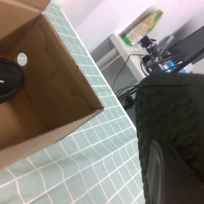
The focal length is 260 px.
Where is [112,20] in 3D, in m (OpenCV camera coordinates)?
(0.047, -0.374, 1.186)

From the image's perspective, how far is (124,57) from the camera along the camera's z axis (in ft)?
4.312

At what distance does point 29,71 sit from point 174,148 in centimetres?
41.5

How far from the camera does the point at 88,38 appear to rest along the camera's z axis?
1210 mm

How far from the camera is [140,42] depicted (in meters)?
1.564

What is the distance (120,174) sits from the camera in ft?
1.936

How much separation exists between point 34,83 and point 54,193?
0.653ft

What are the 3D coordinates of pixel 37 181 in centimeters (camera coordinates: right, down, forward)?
(-10.0, 12.3, 39.4)

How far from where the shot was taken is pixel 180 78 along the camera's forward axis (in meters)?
0.112

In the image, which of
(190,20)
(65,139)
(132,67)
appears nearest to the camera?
(65,139)

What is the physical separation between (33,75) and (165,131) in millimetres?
401

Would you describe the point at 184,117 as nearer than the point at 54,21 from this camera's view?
Yes

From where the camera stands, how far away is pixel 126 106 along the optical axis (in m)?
1.002

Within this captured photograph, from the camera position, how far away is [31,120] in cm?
46.2

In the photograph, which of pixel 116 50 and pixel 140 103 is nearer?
pixel 140 103

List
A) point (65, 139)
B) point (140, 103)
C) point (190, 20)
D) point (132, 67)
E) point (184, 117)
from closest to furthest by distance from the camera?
point (184, 117), point (140, 103), point (65, 139), point (132, 67), point (190, 20)

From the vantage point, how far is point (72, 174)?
0.462 metres

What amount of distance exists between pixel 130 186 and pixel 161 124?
518 millimetres

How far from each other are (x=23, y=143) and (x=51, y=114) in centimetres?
22.2

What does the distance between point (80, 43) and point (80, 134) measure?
39.1 centimetres

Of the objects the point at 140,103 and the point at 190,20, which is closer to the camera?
the point at 140,103

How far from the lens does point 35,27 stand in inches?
18.03

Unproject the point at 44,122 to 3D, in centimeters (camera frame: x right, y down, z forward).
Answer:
(-10.9, 3.9, 48.1)
